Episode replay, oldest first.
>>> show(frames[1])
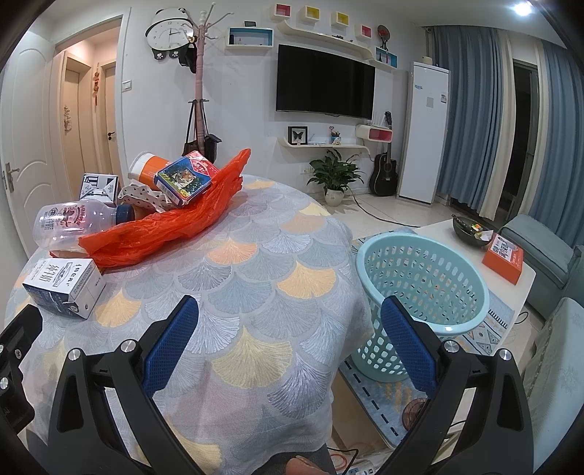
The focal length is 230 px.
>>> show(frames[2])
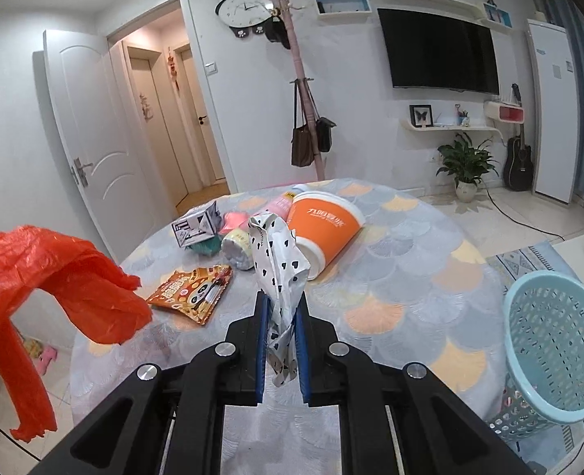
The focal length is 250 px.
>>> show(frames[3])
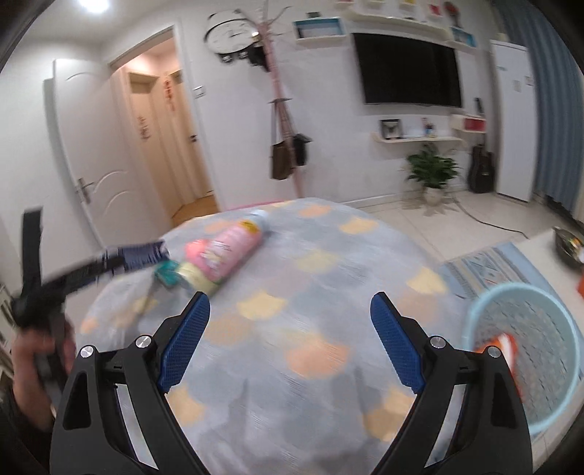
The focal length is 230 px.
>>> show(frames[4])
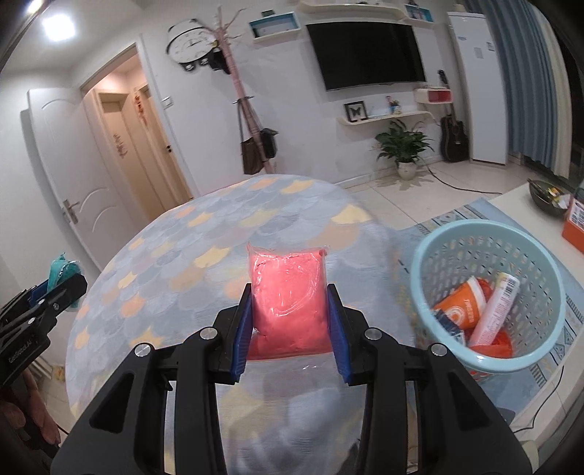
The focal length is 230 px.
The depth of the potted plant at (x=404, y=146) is 1685 millimeters.
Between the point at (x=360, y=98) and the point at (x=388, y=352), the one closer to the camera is the point at (x=388, y=352).
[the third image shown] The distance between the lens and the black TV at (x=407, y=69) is 1301 millimeters.
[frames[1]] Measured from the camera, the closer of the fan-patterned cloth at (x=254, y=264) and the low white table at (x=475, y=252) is the fan-patterned cloth.
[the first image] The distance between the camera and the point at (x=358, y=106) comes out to 2004 millimeters.
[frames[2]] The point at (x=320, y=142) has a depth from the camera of 1546 millimeters.
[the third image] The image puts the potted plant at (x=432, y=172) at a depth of 1609 millimeters.
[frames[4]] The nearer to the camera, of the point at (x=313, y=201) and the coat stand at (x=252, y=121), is the point at (x=313, y=201).
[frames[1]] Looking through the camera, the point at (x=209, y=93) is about 1475 millimeters away.
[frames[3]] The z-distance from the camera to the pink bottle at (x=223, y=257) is 293 millimeters.
